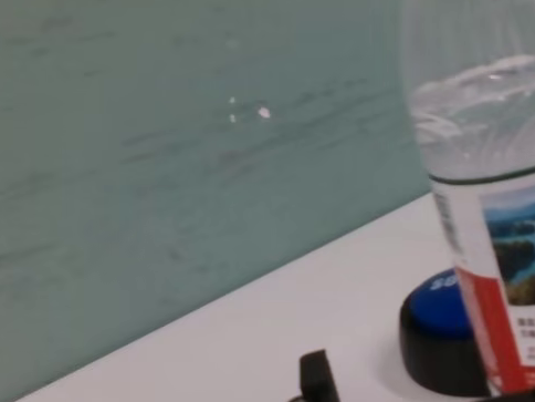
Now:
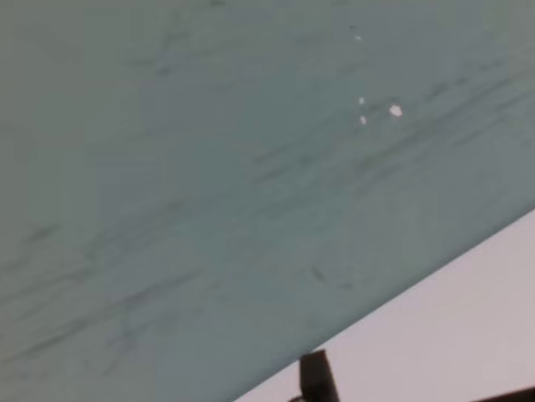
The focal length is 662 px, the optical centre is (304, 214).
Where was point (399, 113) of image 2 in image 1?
[267, 115]
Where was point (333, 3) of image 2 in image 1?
[210, 7]
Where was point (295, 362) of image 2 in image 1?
[146, 338]
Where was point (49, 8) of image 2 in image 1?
out of view
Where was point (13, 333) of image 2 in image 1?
out of view
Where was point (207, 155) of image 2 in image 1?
[74, 132]
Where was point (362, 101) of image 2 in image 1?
[232, 100]
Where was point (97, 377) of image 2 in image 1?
out of view
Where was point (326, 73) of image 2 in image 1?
[199, 70]
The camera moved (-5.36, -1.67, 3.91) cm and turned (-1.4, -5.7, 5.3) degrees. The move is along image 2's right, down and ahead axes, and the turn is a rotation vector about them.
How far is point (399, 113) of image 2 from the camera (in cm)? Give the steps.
In image 1: (267, 115)
Lens distortion: small
Corrected for the turn = (267, 115) rotated by (1.4, 5.7, -5.3) degrees = (323, 99)
Disparity in x = 323 − 399 = -76 px
Pixels from centre = 323 − 304 = 19 px
Depth = (focal length × move right − pixels from centre × move ahead) ÷ disparity = (662 × (-5.36) − 19 × 3.91) ÷ (-76) = (-3548.32 − 74.29) ÷ (-76) = -3622.61 ÷ (-76) = 47.7 cm
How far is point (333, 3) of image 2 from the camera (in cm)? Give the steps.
In image 1: (210, 7)
Lens distortion: small
Corrected for the turn = (210, 7) rotated by (1.4, 5.7, -5.3) degrees = (257, -2)
Disparity in x = 257 − 333 = -76 px
Pixels from centre = 257 − 304 = -47 px
Depth = (focal length × move right − pixels from centre × move ahead) ÷ disparity = (662 × (-5.36) − (-47) × 3.91) ÷ (-76) = (-3548.32 − (-183.77)) ÷ (-76) = -3364.55 ÷ (-76) = 44.3 cm
